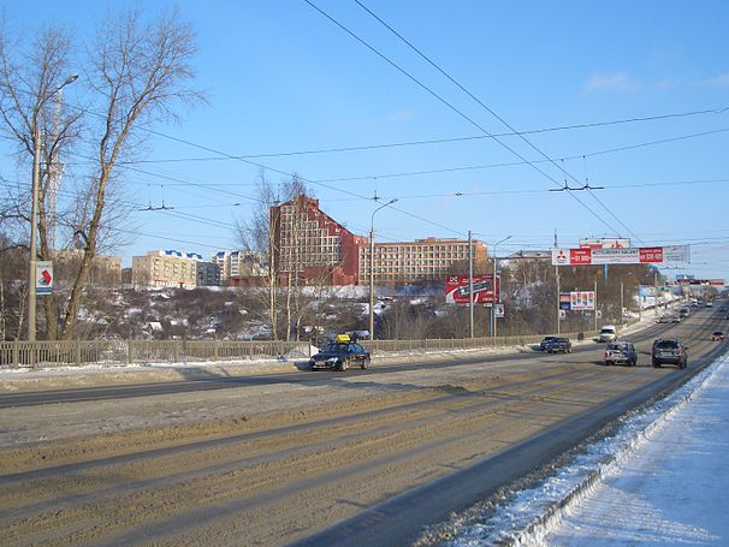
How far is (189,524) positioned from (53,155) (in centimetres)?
3655

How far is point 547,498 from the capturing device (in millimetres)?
8117

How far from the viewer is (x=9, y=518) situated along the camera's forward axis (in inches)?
290

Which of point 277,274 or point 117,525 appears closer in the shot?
point 117,525

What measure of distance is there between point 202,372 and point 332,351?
7088mm

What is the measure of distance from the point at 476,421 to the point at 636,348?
6205cm

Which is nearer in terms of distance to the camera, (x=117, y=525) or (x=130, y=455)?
(x=117, y=525)

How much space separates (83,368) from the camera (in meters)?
30.7

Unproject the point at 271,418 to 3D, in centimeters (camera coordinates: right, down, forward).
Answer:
(-210, 328, 1571)

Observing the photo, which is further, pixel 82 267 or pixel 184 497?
pixel 82 267

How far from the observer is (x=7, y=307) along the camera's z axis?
168 feet

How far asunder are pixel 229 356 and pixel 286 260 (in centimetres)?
1479

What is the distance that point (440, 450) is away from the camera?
12.2 m

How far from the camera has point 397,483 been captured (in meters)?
9.50

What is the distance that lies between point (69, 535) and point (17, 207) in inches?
1416

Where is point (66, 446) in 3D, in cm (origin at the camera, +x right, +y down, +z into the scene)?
(-489, 285, 1154)

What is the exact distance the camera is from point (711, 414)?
55.5ft

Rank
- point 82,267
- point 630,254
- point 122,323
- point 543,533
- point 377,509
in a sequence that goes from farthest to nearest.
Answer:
point 122,323 > point 630,254 > point 82,267 > point 377,509 > point 543,533

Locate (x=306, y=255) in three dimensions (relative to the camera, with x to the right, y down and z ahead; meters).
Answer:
(-4.58, -1.41, 55.04)

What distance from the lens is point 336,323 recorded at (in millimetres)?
78091

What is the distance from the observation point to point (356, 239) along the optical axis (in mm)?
69229

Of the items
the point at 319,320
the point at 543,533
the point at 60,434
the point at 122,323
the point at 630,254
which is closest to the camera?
the point at 543,533

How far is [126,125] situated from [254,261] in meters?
16.3
